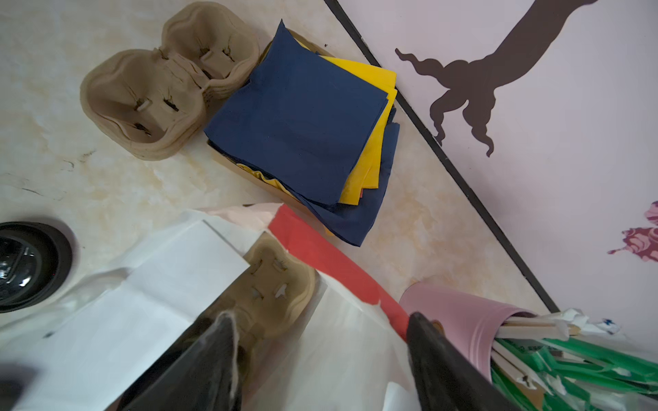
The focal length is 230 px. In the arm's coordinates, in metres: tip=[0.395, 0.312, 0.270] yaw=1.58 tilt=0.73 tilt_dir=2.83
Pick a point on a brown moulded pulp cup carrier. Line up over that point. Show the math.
Brown moulded pulp cup carrier: at (281, 288)
Where the gripper would land: (268, 272)
Gap right in the picture: about 0.018 m
Gap up in the picture: about -0.020 m
Picture right, in the arm's axes = (cos(yaw), sin(yaw)) = (cos(1.58), sin(1.58)) = (-0.009, 1.000)
Picture up, in the arm's axes = (-sin(yaw), cos(yaw)) = (-1.000, -0.009)
Move = gap right * picture right + gap up * picture up = 0.018 * (-0.009, 1.000) + (-0.020) * (-1.000, -0.009) = (0.020, 0.018) m
Target = tip + move = (0.395, 0.312) + (0.020, 0.018) = (0.415, 0.330) m
Length of the move = sqrt(0.020^2 + 0.018^2) = 0.027 m
Lined up already (within 0.02 m)? 0.027 >= 0.02, so no
